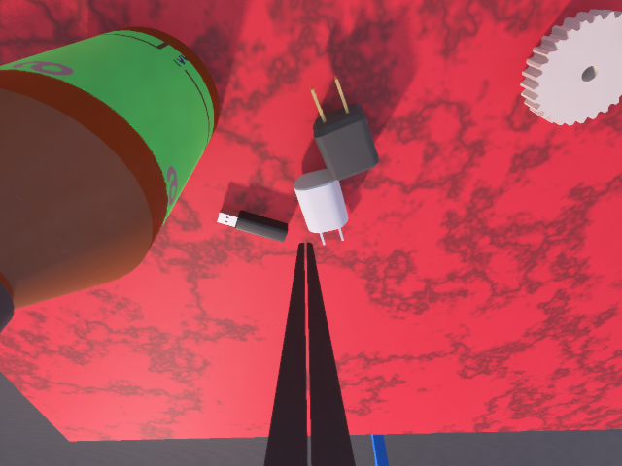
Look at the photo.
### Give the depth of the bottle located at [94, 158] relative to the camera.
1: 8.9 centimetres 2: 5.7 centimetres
1

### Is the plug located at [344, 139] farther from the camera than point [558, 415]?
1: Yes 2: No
2

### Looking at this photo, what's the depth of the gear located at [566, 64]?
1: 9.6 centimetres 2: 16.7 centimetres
2

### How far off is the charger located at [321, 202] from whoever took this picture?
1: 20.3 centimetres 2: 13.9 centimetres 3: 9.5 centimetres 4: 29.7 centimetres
1

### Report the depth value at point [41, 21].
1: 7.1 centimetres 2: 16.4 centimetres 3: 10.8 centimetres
2

